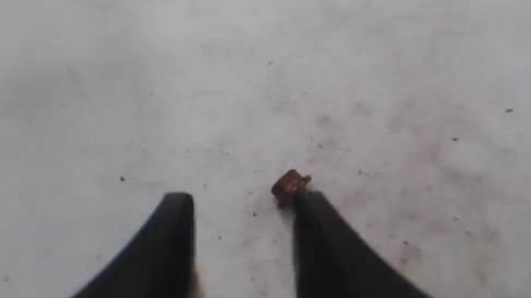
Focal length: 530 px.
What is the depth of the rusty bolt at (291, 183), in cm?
24.1
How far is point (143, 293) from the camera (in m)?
0.076
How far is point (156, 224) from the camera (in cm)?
9.8
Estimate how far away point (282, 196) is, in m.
0.236
